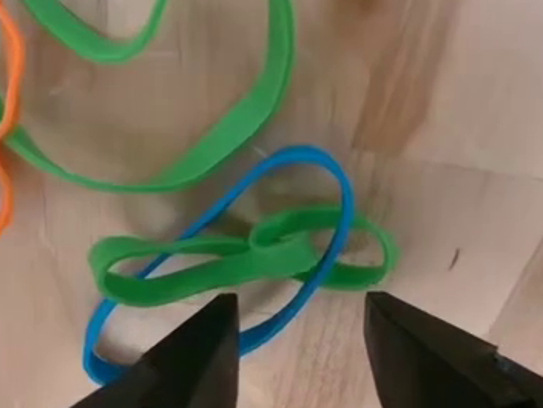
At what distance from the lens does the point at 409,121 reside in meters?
0.093

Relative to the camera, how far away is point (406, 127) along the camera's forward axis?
0.094 meters

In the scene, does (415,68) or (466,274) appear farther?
(466,274)

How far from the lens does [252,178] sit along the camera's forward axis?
0.094 m

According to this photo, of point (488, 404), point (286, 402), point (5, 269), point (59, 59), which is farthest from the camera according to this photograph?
point (286, 402)

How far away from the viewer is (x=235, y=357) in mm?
94

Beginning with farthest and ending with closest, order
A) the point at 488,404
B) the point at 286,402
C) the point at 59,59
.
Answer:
the point at 286,402 > the point at 59,59 > the point at 488,404

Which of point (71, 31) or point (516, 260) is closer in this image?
point (71, 31)

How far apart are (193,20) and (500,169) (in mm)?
64

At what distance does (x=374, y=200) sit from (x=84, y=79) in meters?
0.059

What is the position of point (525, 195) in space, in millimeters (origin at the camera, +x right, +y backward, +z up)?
(51, -103, 2)

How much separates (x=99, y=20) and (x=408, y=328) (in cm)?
7.2

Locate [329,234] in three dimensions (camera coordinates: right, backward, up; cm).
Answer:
(1.2, -10.4, -0.6)

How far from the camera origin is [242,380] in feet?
0.407

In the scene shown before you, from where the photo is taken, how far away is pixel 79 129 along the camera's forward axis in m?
0.089

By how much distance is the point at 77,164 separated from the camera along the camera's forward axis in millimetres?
93

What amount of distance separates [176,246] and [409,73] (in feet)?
0.174

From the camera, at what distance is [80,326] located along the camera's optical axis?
113mm

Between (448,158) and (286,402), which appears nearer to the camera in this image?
(448,158)

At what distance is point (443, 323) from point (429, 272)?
25 mm

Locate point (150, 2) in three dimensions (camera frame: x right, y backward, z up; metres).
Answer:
(-0.019, -0.081, 0.032)

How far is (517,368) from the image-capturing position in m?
0.070

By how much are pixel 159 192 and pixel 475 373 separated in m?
0.063
